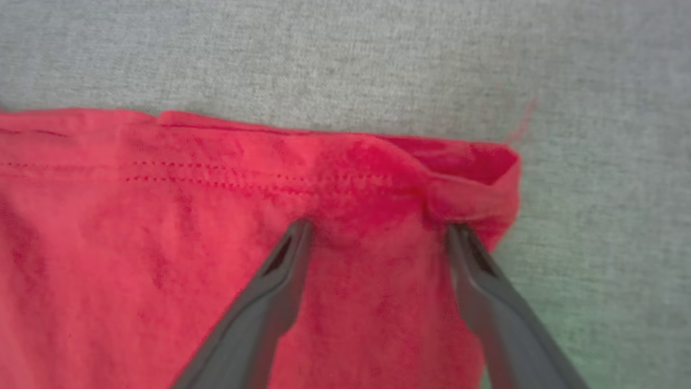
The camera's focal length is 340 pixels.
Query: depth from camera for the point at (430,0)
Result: It's about 10.8 cm away.
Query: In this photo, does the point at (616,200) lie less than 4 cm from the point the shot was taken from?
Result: No.
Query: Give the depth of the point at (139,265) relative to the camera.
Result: Close to 11.2 cm.
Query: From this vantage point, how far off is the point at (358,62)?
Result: Close to 11.0 cm.
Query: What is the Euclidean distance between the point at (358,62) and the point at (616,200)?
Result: That's roughly 8.8 cm.
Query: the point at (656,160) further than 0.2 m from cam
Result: No.
